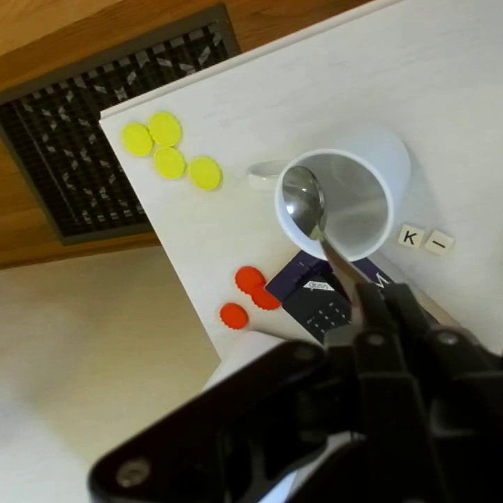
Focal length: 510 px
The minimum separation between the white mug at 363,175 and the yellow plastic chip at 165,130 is 72 millimetres.
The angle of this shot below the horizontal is 50 degrees.
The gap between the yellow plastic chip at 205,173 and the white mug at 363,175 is 30 millimetres.
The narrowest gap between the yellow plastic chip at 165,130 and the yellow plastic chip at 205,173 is 21 millimetres.
